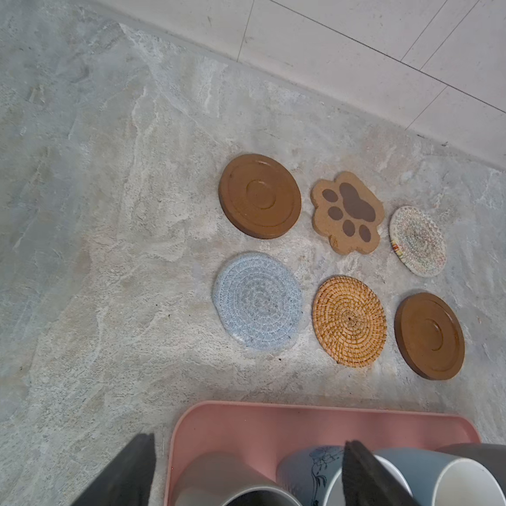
> How much reach is still needed along the approach axis to get level with the cream woven round at x=348, y=313 (mm)?
Only counting the approach direction, the cream woven round at x=348, y=313 is forward of the fingertip plane by 252mm.
> The back brown disc at x=258, y=187 is the target. How far do I shift sideways and vertically to align (mm)?
To aim the arm at the back brown disc at x=258, y=187, jog it 17mm right and 16mm up.
> Looking at the gripper, is the tray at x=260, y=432 off to its left or its right?
The side of the gripper that the tray is on is the right.
> Which way to the cream woven round at x=348, y=313 from the tool tip, left or right?
With the gripper as reference, the cream woven round at x=348, y=313 sits to the right.
